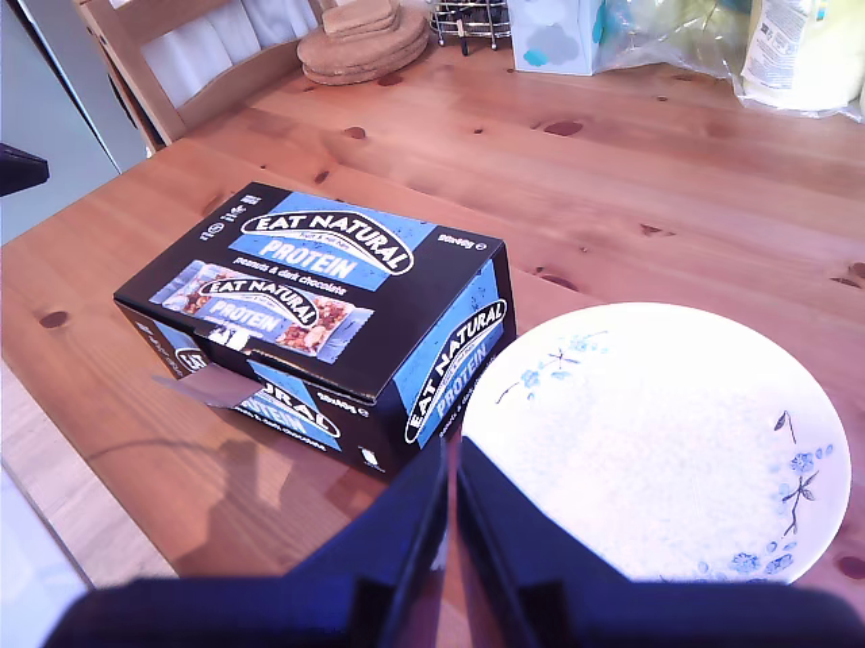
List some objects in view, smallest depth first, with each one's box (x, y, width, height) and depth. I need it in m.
1. black protein bar box: [115, 184, 401, 295], 0.343 m
2. white floral plate: [464, 304, 387, 278], 0.350 m
3. white plastic bottle: [743, 0, 122, 112], 0.516 m
4. clear plastic bag: [595, 0, 270, 122], 0.520 m
5. white tissue box: [508, 0, 96, 76], 0.683 m
6. wooden chair: [74, 0, 226, 150], 0.755 m

